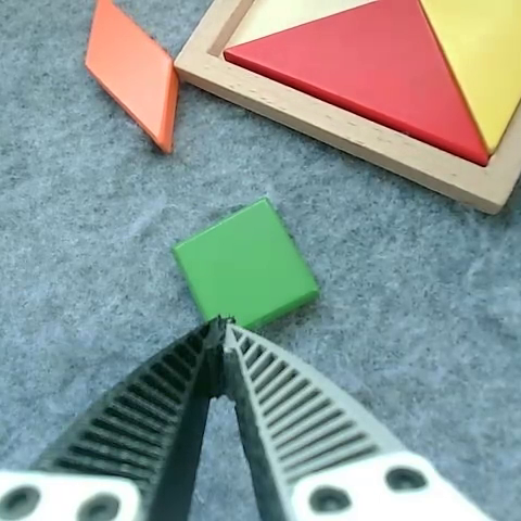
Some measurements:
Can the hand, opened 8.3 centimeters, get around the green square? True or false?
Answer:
True.
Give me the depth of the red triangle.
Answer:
16.3 centimeters.
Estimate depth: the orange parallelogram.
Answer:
17.8 centimeters.
